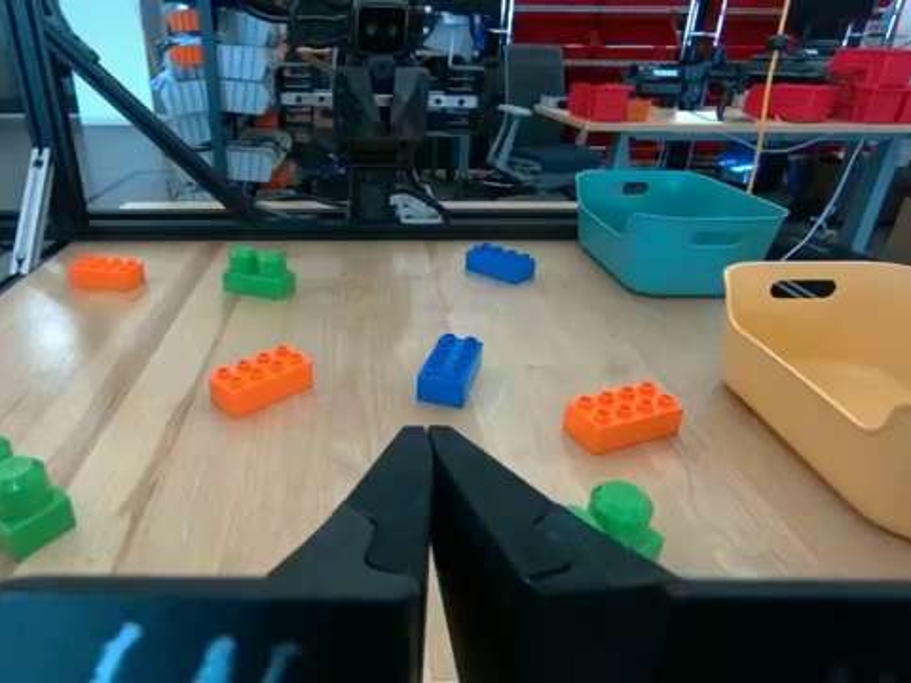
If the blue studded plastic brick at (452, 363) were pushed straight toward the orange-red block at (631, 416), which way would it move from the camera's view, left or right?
right
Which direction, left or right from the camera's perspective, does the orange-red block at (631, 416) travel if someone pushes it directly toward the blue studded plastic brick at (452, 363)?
left
